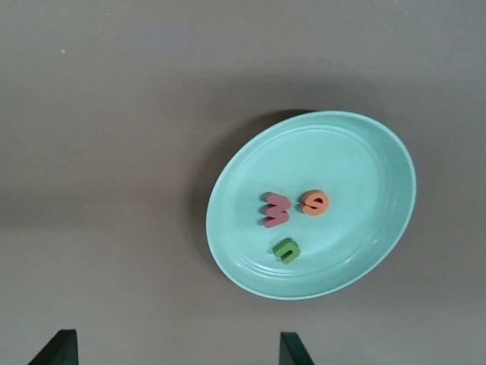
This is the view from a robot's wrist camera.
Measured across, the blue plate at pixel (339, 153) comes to nineteen centimetres.
